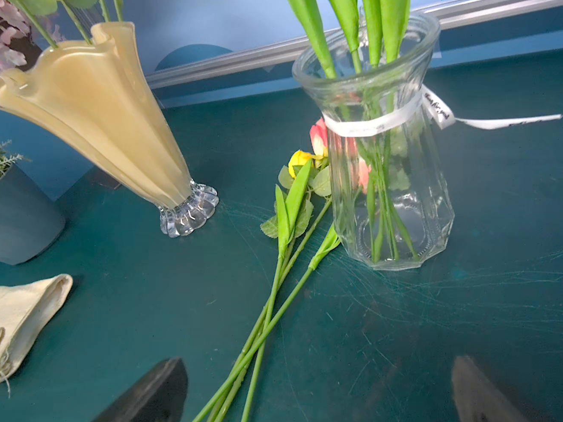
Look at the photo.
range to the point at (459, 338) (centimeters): 21
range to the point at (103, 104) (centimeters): 31
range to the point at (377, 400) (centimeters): 21
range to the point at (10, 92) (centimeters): 29
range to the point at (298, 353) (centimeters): 25
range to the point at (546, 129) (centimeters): 30
